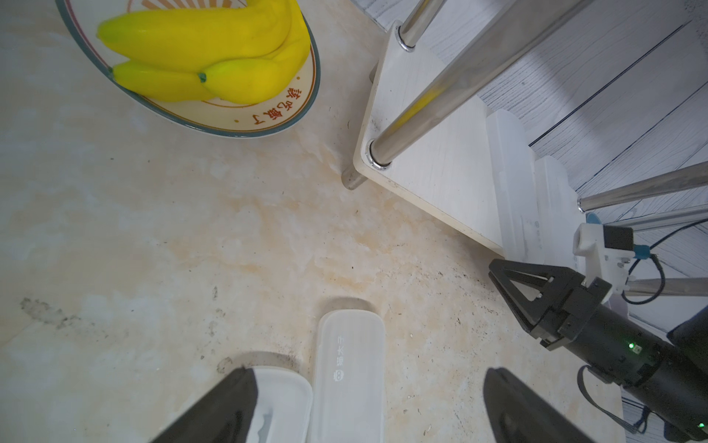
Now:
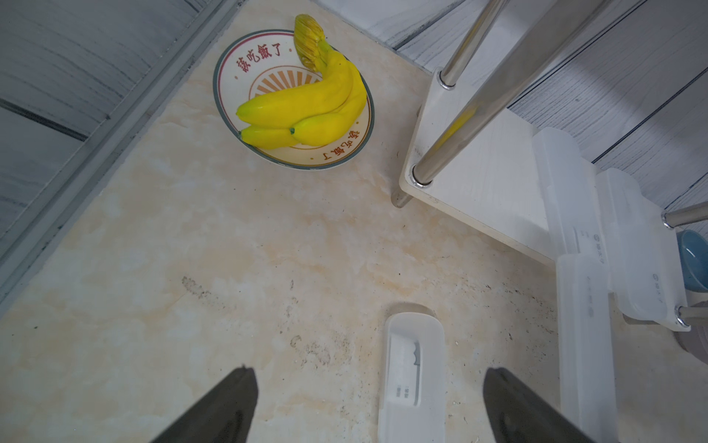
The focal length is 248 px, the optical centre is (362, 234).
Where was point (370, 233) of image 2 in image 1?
[318, 221]
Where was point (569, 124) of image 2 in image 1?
[513, 107]
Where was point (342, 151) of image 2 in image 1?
[279, 114]
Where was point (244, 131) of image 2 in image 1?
[118, 69]
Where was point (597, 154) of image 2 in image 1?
[533, 139]
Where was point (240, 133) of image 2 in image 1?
[112, 71]
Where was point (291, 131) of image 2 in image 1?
[201, 77]
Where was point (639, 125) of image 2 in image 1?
[569, 115]
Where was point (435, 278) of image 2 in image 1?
[389, 268]
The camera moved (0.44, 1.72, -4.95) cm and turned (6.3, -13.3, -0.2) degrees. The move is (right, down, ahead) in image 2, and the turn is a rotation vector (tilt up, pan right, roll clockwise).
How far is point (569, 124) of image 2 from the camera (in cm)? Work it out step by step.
In image 1: (513, 107)
Lens distortion: small, but non-square pixels can throw off triangulation
Estimated depth: about 46.9 cm
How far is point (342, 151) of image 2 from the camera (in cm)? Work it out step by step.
In image 1: (279, 114)
Lens distortion: small
Corrected for the turn = (279, 114) rotated by (-6.3, 13.3, 0.2) degrees = (342, 151)
Shift in x = 342 - 342 = 0 px, too small to triangulate
Estimated depth: about 32.4 cm
